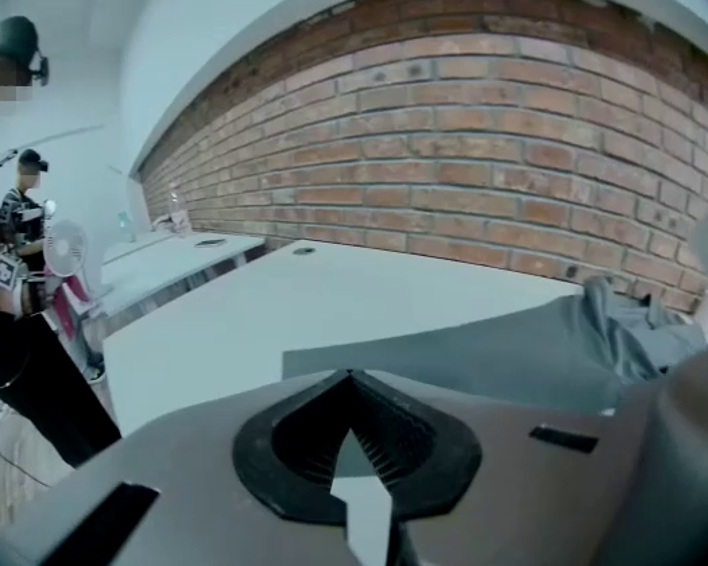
Query: Work out how far the point at 309,286 is from the point at 201,111. Use cm. Digits only.
Result: 106.1
Query: I want to know how far the point at 189,402 is from the camera. Use cm. Digits only.
Result: 17.3
Query: Which of the point at 309,286 and the point at 432,224 is at the greater distance from the camera?
Result: point at 432,224
Query: Find the distance between the point at 413,302 and the point at 273,112. Use cm. Digits only.
Result: 70.2
Query: From this vantage point, how far off is the point at 201,111 (cm)? Digits only.
Result: 63.1
Query: Need depth of the point at 273,112 from the camera. Use cm. Digits only.
Result: 50.1
Query: Estimate the camera's range to the point at 229,174. Use cm. Digits only.
Result: 71.2
Query: From this vantage point, how far off is the point at 413,302 (cm)? Digits only.
Result: 33.6
